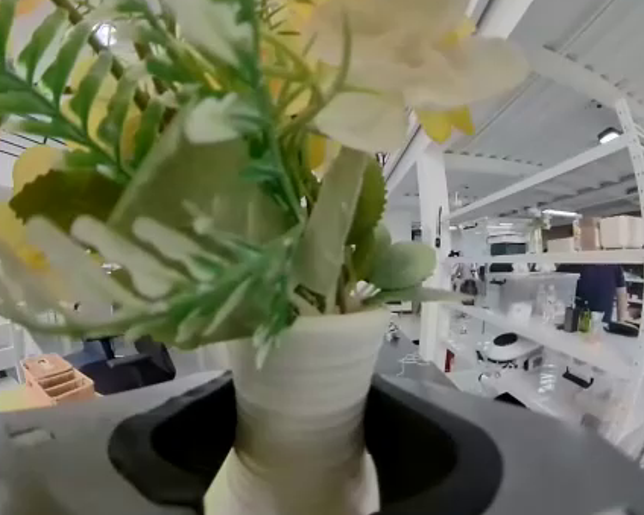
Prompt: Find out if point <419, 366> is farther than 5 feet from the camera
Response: yes

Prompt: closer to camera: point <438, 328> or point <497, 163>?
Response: point <438, 328>

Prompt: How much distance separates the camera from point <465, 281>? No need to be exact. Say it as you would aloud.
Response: six feet

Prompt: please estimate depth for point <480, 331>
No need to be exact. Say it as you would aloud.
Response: eight feet

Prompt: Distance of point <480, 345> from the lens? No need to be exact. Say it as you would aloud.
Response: six feet

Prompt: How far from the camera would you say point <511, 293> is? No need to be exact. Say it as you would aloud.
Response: five feet

